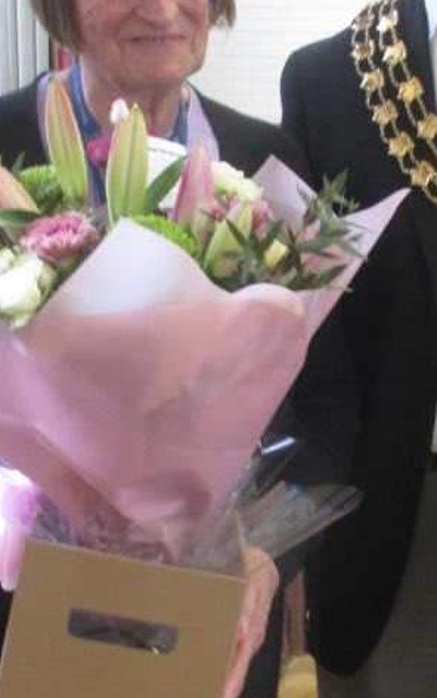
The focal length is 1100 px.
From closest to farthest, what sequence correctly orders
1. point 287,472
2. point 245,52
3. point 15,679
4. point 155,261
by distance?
point 155,261
point 15,679
point 287,472
point 245,52

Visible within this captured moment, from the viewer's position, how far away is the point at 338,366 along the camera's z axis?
124 cm

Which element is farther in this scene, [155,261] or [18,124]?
[18,124]

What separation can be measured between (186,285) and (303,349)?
15cm

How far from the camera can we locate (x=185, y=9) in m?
1.14

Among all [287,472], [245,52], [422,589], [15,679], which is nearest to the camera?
[15,679]

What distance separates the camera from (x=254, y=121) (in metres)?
1.24

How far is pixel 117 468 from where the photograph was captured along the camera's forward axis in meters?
0.83

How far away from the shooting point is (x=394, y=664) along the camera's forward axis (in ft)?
4.36

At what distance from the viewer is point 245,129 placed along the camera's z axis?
1.24 m

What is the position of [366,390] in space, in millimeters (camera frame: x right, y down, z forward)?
(175, 49, 1284)

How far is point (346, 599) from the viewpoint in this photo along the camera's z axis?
1.33m

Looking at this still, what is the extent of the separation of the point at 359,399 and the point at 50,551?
55 cm

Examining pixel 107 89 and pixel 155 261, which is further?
pixel 107 89

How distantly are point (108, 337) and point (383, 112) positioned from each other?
66 cm

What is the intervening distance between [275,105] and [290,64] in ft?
20.1

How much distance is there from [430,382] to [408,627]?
0.31m

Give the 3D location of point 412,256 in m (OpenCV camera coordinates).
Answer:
(0.23, -0.11, 1.26)

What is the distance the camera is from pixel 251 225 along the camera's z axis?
2.73 ft

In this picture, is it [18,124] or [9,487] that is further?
[18,124]

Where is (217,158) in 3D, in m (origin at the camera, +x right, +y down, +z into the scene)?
(0.00, -0.21, 1.19)

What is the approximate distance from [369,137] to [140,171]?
0.54 m

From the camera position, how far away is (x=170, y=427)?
0.82 m
